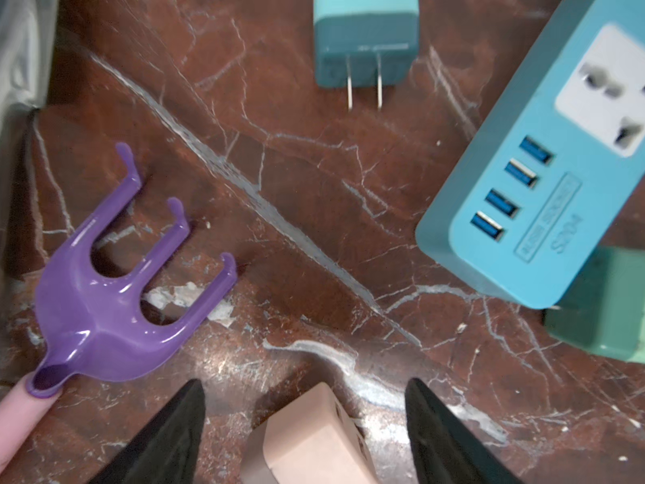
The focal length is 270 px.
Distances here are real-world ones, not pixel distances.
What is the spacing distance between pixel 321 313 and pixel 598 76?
0.452 feet

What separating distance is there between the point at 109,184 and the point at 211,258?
0.061m

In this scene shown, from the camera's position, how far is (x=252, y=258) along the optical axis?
13.2 cm

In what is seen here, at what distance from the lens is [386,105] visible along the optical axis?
0.435 ft

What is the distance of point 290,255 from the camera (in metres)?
0.133

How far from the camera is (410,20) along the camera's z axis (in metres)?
0.106

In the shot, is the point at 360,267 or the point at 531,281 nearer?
the point at 531,281

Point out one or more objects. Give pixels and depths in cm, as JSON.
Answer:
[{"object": "beige plug", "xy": [308, 436], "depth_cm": 11.0}, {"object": "purple rake", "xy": [107, 301], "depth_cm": 12.1}, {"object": "marble table", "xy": [337, 210], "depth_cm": 13.3}]

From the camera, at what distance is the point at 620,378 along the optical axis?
0.141 m

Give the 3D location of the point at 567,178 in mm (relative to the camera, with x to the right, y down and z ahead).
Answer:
(89, -22, 106)

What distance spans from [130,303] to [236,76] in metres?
0.114

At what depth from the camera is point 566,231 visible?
106 mm

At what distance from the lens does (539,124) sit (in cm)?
10.5

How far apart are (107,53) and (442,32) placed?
16.2 centimetres

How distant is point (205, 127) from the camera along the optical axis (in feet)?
0.424

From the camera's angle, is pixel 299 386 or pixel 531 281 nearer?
pixel 531 281

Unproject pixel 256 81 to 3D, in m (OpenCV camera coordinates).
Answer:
(-0.032, -0.073, 0.130)
